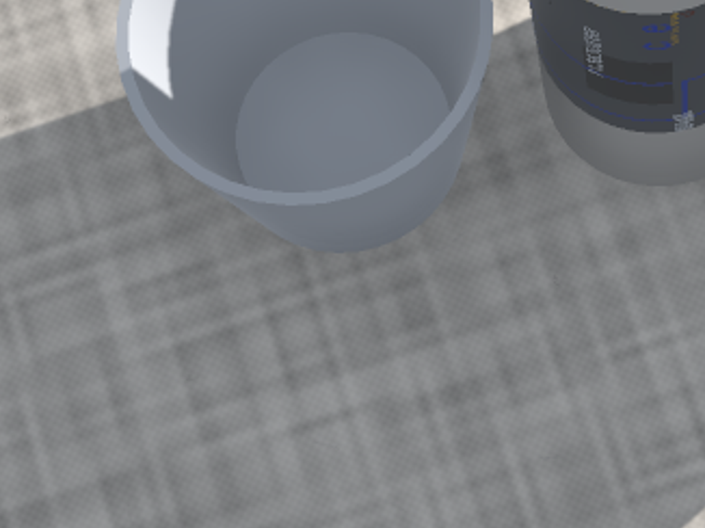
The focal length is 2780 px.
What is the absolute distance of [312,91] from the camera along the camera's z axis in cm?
71.7

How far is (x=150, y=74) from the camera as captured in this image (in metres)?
0.658

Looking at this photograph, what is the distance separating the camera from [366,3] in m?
0.707

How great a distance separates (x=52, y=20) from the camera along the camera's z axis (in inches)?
29.00

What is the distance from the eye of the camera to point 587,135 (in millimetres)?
685

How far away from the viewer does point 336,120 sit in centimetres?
71.4

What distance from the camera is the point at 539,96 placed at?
0.714 meters

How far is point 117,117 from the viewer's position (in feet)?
2.382
